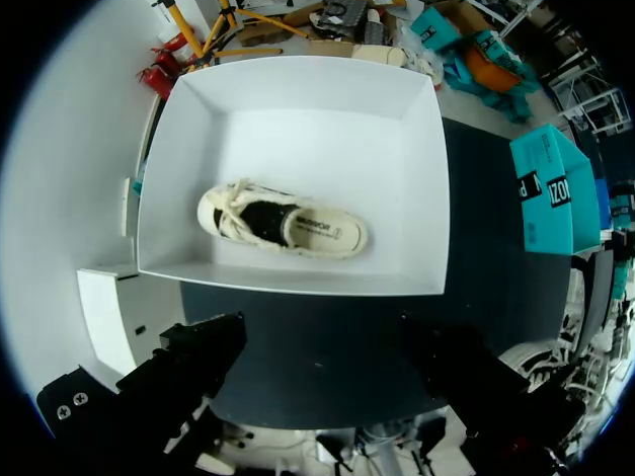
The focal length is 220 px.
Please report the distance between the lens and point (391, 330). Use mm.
342
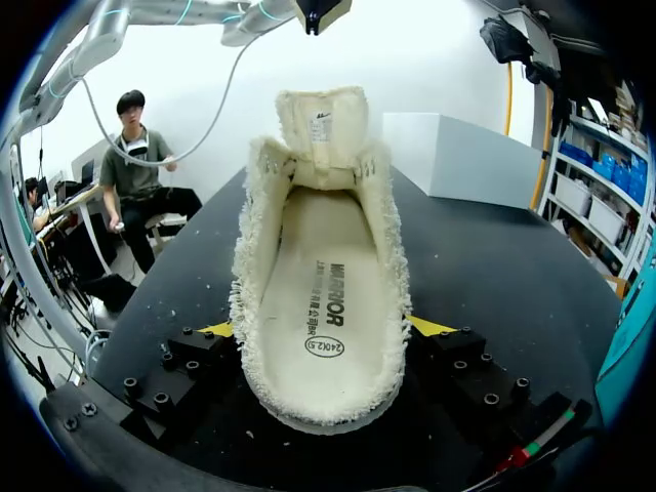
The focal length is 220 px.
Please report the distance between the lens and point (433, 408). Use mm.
79
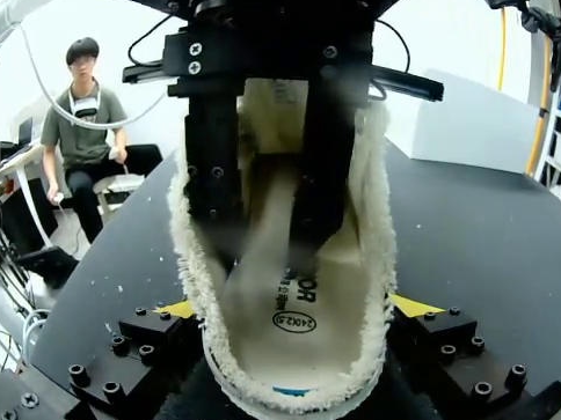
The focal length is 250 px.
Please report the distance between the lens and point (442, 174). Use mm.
278
